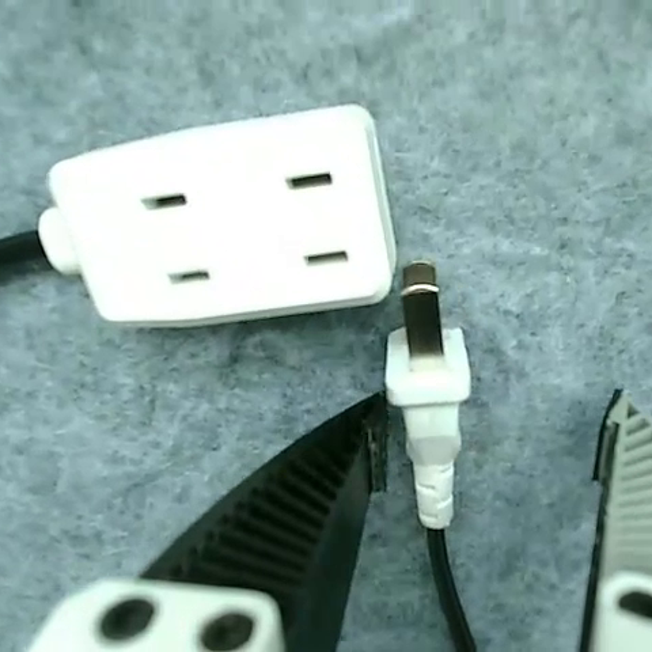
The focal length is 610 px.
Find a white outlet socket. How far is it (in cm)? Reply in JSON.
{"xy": [215, 216], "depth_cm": 10.0}
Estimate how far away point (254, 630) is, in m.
0.072
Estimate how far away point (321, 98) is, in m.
0.115
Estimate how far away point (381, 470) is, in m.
0.124
